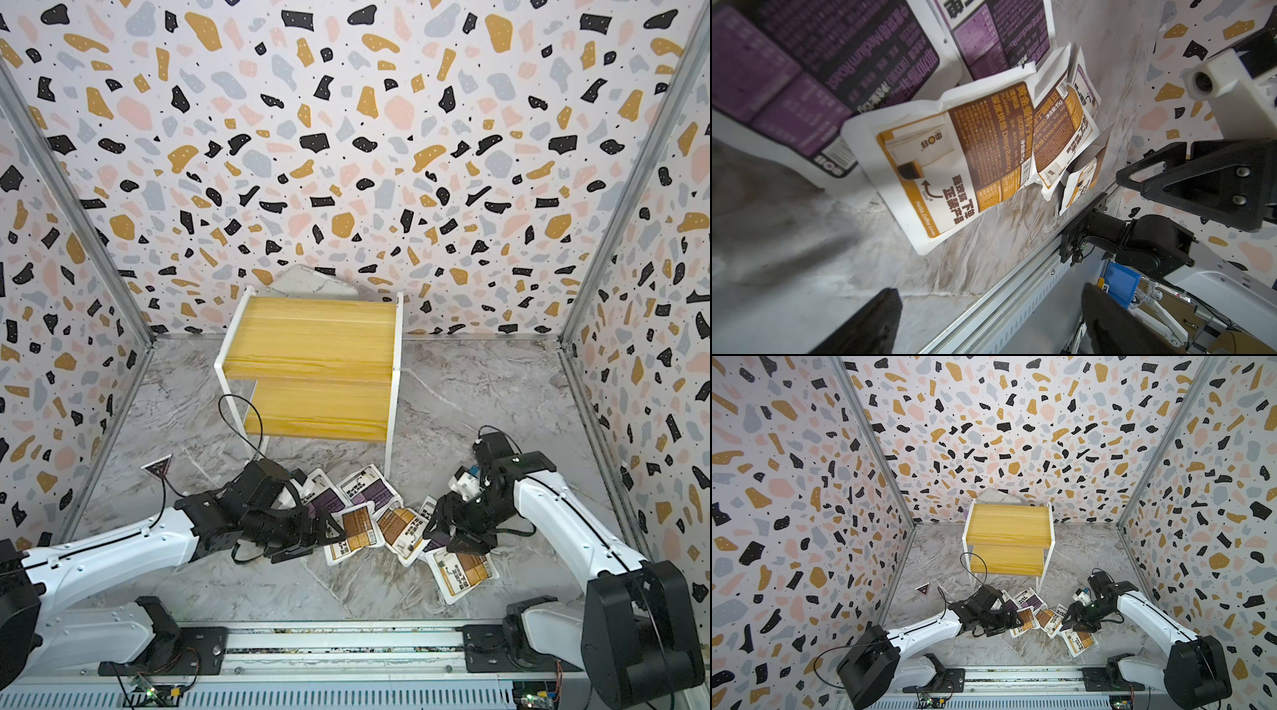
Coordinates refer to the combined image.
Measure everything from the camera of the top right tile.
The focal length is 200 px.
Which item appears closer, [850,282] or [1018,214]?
[850,282]

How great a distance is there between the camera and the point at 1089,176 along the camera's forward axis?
0.905 feet

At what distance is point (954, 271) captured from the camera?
178 mm

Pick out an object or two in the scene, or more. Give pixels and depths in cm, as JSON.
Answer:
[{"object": "brown pouch", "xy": [966, 159], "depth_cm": 12.2}]

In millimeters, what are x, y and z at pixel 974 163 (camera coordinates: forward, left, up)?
(126, 10, 12)

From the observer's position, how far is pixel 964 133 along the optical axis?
0.382ft

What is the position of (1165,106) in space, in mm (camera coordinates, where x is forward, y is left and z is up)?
(503, -443, 184)

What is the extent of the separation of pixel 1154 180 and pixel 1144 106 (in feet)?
1.536

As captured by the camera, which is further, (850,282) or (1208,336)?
(1208,336)

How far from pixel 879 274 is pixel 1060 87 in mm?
188

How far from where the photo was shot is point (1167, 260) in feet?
0.968

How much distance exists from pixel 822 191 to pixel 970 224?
0.106 m

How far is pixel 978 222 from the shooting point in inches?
7.19

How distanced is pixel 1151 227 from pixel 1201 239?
0.378 meters

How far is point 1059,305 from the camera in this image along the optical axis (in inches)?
17.78

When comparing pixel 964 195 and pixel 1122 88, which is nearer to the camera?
pixel 964 195

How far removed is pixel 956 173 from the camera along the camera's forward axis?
0.122 metres

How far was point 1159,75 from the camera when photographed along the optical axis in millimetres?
494
